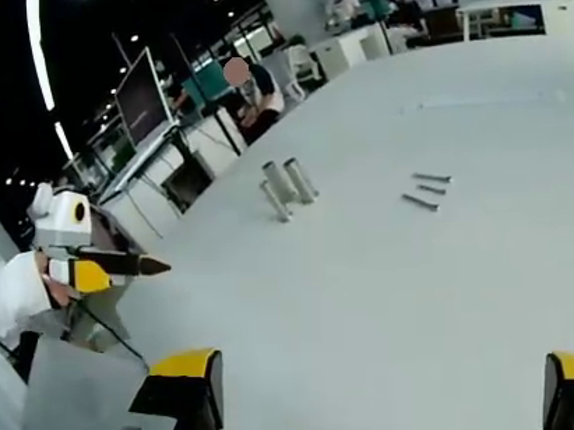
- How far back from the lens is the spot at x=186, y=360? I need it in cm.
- Its depth is about 9.8 cm.
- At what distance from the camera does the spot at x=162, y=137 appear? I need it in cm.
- Its depth is about 74.1 cm.
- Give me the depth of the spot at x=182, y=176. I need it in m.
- 2.575 m.
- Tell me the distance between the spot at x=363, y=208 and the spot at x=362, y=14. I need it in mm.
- Straight line: 4449 mm.
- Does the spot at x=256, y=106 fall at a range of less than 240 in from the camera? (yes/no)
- Yes
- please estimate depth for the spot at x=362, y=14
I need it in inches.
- It's 140.1 in away.
